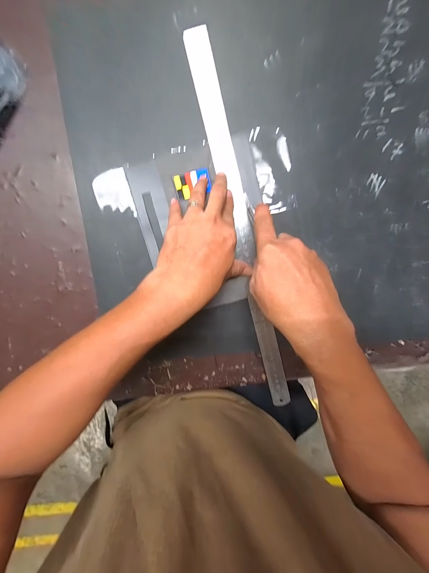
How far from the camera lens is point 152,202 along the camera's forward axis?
1.058ft

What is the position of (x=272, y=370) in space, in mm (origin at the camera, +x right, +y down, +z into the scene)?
(91, 132, 364)

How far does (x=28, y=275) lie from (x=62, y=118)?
0.722 ft

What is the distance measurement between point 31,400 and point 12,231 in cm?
25.0

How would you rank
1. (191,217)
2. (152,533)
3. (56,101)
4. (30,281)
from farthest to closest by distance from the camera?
(30,281) → (56,101) → (191,217) → (152,533)

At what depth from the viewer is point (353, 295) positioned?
1.120ft

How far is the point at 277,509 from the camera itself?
199 mm

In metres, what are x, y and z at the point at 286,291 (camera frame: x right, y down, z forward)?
(0.068, 0.005, 0.218)

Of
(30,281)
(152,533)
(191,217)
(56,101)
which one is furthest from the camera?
(30,281)

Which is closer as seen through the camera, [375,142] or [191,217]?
[191,217]

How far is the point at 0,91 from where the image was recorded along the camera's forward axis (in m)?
0.287

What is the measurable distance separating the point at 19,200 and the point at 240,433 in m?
0.430

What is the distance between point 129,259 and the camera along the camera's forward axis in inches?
13.19

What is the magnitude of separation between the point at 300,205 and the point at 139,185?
0.225 metres

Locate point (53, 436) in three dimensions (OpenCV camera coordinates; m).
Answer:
(-0.151, 0.141, 0.218)

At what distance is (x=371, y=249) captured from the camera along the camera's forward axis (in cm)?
33.1

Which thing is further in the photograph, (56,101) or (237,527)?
(56,101)

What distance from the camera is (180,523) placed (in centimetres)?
18.6

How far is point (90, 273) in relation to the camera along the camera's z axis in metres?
0.341

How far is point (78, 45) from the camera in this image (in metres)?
0.287

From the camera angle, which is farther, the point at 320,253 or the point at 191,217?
the point at 320,253

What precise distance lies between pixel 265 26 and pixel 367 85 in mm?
148

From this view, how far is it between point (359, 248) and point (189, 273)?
25.4 centimetres
